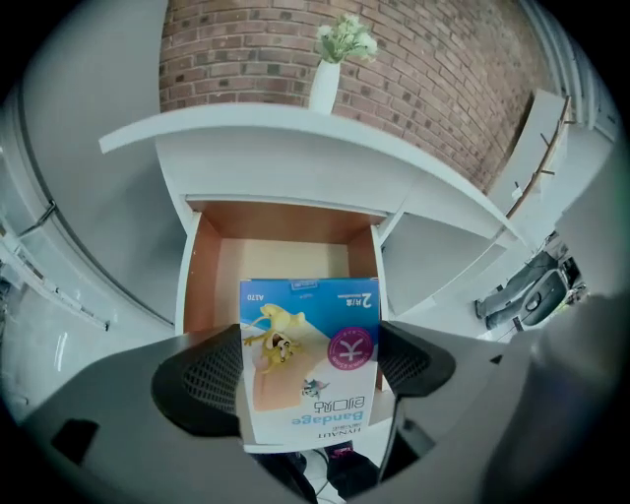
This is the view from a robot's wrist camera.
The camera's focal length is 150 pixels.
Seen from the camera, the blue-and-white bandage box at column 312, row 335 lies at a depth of 7cm.
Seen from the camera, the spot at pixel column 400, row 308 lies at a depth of 73cm.
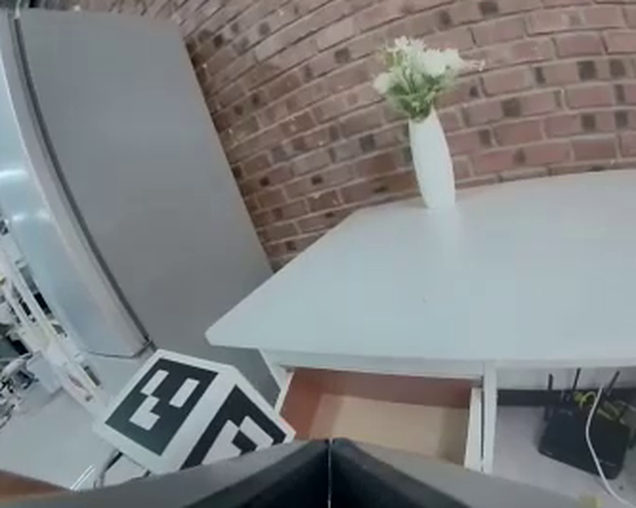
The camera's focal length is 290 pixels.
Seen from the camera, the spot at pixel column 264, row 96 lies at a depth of 82cm.
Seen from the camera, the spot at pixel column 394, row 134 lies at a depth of 71cm.
